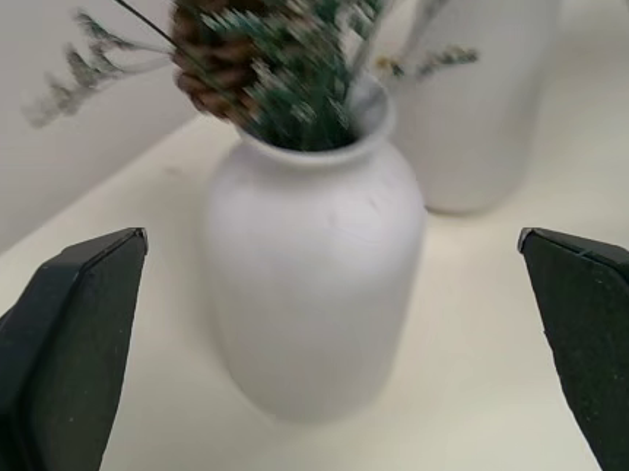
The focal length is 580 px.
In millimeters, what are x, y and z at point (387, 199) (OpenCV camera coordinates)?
(22, -11, 174)

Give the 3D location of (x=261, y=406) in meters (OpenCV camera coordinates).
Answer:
(-0.023, 0.074, 0.252)

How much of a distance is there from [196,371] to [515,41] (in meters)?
0.201

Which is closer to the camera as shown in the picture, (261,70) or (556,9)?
(261,70)

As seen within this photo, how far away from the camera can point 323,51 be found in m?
0.144

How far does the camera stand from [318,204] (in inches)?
6.51

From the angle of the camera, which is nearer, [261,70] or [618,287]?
[618,287]

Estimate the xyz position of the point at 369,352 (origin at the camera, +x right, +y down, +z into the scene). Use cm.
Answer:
(2.0, 4.2, 21.3)

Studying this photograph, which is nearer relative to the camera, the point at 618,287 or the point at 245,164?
the point at 618,287

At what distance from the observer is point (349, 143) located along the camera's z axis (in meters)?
0.180

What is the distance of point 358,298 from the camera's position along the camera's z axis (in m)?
0.183

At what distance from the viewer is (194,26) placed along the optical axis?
0.150 m

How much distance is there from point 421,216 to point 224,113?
0.235 ft

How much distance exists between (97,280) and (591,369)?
0.233ft

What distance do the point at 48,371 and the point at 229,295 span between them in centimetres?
14.0

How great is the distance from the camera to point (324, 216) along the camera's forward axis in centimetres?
16.6

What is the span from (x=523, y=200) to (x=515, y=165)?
0.091 ft

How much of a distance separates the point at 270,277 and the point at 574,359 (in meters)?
0.107

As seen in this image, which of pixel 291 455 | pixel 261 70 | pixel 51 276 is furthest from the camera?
pixel 291 455

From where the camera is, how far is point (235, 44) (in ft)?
0.486

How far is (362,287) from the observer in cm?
18.0

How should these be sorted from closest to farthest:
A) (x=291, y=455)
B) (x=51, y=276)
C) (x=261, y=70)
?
(x=51, y=276) → (x=261, y=70) → (x=291, y=455)

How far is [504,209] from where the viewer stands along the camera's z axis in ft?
1.059
